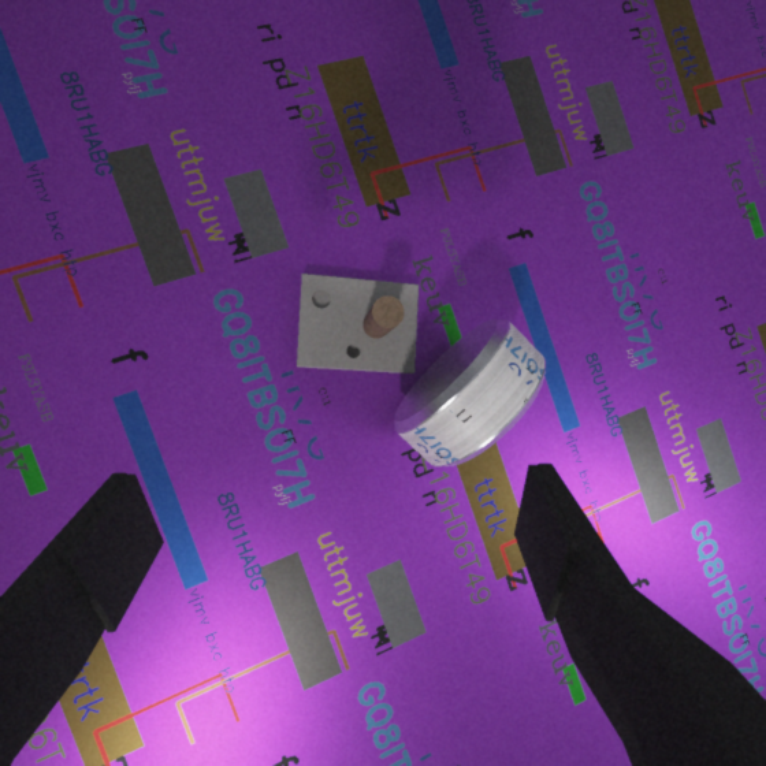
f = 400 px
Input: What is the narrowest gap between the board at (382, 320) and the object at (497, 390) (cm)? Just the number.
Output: 0.5
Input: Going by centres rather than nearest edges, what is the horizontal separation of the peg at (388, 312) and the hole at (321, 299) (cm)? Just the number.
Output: 3.7
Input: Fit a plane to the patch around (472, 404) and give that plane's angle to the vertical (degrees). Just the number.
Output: 73
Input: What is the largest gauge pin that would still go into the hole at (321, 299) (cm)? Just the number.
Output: 1.1
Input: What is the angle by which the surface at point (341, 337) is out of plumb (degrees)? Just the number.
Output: 90
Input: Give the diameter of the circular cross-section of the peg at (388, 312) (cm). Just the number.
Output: 1.7
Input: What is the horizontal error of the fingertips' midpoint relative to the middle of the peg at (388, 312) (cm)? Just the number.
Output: 7.6
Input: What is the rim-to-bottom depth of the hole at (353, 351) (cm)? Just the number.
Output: 0.8
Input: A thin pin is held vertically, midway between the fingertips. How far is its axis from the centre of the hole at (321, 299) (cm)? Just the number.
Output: 8.3
